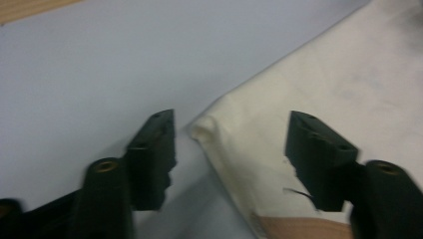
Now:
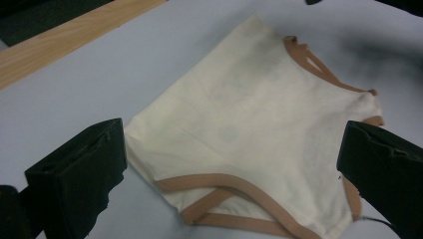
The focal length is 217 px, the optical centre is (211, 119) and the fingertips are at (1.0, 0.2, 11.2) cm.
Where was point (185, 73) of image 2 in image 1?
[301, 47]
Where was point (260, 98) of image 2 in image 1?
[410, 112]
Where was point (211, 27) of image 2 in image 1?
out of view
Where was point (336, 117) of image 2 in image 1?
out of view
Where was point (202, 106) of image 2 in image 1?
[324, 103]
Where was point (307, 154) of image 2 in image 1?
out of view
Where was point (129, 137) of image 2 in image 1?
[221, 128]
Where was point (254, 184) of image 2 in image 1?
out of view
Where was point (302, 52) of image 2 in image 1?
out of view
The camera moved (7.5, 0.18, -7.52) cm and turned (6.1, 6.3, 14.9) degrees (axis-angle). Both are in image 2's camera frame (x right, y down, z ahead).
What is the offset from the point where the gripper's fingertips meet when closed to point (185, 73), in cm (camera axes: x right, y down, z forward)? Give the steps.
In image 1: (301, 47)
Lens distortion: small
Corrected for the turn = (301, 47) rotated by (-6.1, -6.3, -14.9) degrees = (255, 57)
Parallax in x = 255 − 185 = 70 px
Pixels from centre = 255 − 211 = 44 px
Depth = (focal length × move right − pixels from centre × move ahead) ÷ parallax = (217 × 7.5 − 44 × (-7.52)) ÷ 70 = (1627.5 − (-330.88)) ÷ 70 = 1958.38 ÷ 70 = 28.0 cm
Right of the camera = (x − centre x) × depth ÷ focal length = (185 − 211) × 28.0 ÷ 217 = -3.4 cm
Down from the camera = (y − centre y) × depth ÷ focal length = (73 − 119) × 28.0 ÷ 217 = -5.9 cm
Offset = (right, down, depth) − fingertips = (-3.4, -5.9, 28.0) − (1.0, 0.2, 11.2) = (-4.4, -6.1, 16.8) cm
If I closed now, would that point be between the fingertips? no
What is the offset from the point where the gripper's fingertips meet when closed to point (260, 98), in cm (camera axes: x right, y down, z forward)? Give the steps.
In image 1: (410, 112)
Lens distortion: small
Corrected for the turn = (410, 112) rotated by (-6.1, -6.3, -14.9) degrees = (364, 91)
Parallax in x = 364 − 260 = 104 px
Pixels from centre = 364 − 211 = 153 px
Depth = (focal length × move right − pixels from centre × move ahead) ÷ parallax = (217 × 7.5 − 153 × (-7.52)) ÷ 104 = (1627.5 − (-1150.56)) ÷ 104 = 2778.06 ÷ 104 = 26.7 cm
Right of the camera = (x − centre x) × depth ÷ focal length = (260 − 211) × 26.7 ÷ 217 = 6.0 cm
Down from the camera = (y − centre y) × depth ÷ focal length = (98 − 119) × 26.7 ÷ 217 = -2.6 cm
Offset = (right, down, depth) − fingertips = (6.0, -2.6, 26.7) − (1.0, 0.2, 11.2) = (5.0, -2.8, 15.5) cm
If I closed now, would that point be between the fingertips? no
